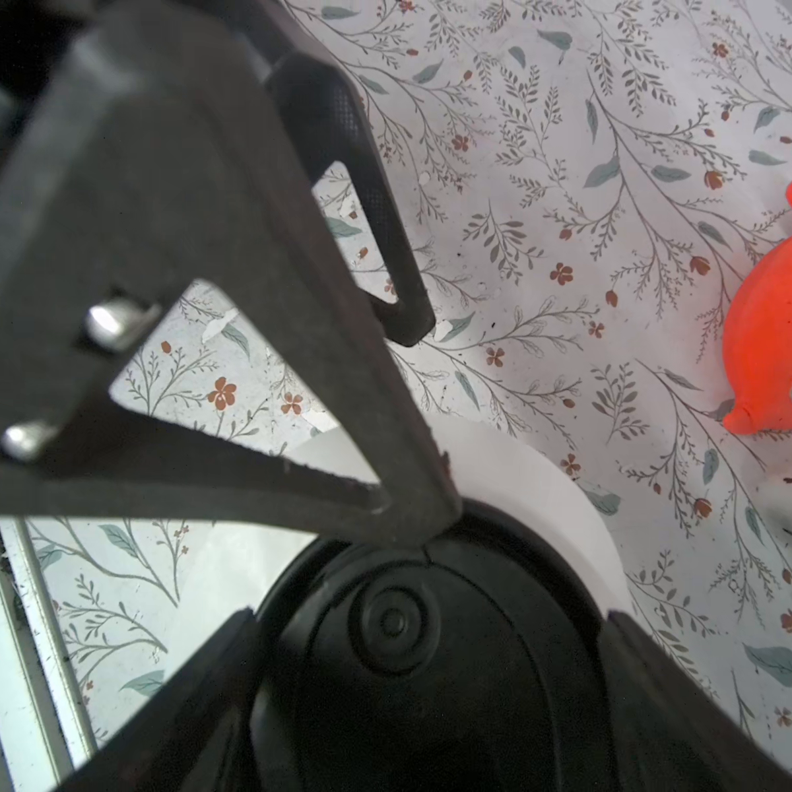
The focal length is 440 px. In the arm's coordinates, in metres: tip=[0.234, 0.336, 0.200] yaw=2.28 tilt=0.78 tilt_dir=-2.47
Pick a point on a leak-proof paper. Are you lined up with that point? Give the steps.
Leak-proof paper: at (521, 480)
Where the gripper would land if lowered straight down: (433, 641)
Error right in the picture ≈ 0.022 m
Error up in the picture ≈ 0.032 m
Picture right, in the arm's axes = (cos(yaw), sin(yaw)) = (cos(2.28), sin(2.28)) = (-0.651, 0.759)
Picture up, in the arm's axes = (-sin(yaw), cos(yaw)) = (-0.759, -0.651)
Move = error right × picture right + error up × picture up = 0.022 × (-0.651, 0.759) + 0.032 × (-0.759, -0.651) = (-0.039, -0.004) m
Target = tip + move = (0.234, 0.336) + (-0.039, -0.004) = (0.195, 0.332) m
Distance to move = √((-0.039)² + (-0.004)²) = 0.039 m
Lined up (within 0.02 m)? 0.039 ≥ 0.02, so no
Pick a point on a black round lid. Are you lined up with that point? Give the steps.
Black round lid: at (392, 624)
Where the gripper would land if lowered straight down: (433, 641)
Error right in the picture ≈ -0.008 m
Error up in the picture ≈ 0.004 m
Picture right, in the arm's axes = (cos(yaw), sin(yaw)) = (cos(2.28), sin(2.28)) = (-0.651, 0.759)
Picture up, in the arm's axes = (-sin(yaw), cos(yaw)) = (-0.759, -0.651)
Move = error right × picture right + error up × picture up = -0.008 × (-0.651, 0.759) + 0.004 × (-0.759, -0.651) = (0.002, -0.009) m
Target = tip + move = (0.234, 0.336) + (0.002, -0.009) = (0.236, 0.327) m
Distance to move = √(0.002² + (-0.009)²) = 0.009 m
Lined up (within 0.02 m)? 0.009 < 0.02, so yes
